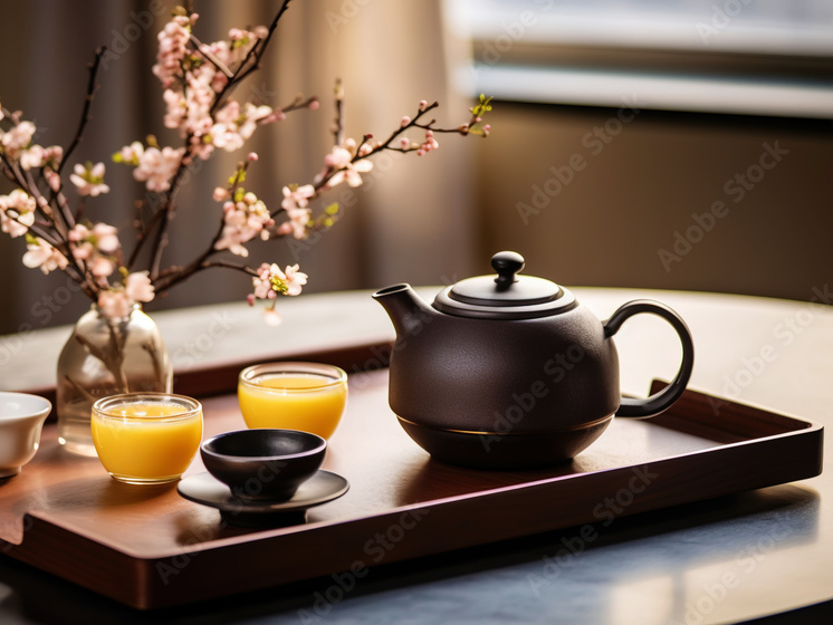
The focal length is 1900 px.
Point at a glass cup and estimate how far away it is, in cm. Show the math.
Position in the image: (294, 396)
Edge pixels: (238, 393), (347, 398)
Size in pixels = sqrt((347 - 238)**2 + (398 - 393)**2) = 109 px
Physical size ~ 7.0 cm
Depth = focal length * physical size / size in pixels = 1900 * 7.0 / 109 = 122.0 cm
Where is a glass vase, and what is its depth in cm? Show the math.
Position in the image: (106, 369)
Edge pixels: (58, 441), (149, 317)
Size in pixels = sqrt((149 - 58)**2 + (441 - 317)**2) = 154 px
Physical size ~ 9.7 cm
Depth = focal length * physical size / size in pixels = 1900 * 9.7 / 154 = 119.7 cm
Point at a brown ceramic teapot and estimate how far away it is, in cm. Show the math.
Position in the image: (513, 368)
Edge pixels: (392, 364), (689, 377)
Size in pixels = sqrt((689 - 392)**2 + (377 - 364)**2) = 297 px
Physical size ~ 17.4 cm
Depth = focal length * physical size / size in pixels = 1900 * 17.4 / 297 = 111.3 cm
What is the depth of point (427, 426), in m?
1.121
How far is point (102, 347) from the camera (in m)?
1.199
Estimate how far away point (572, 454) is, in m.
1.126
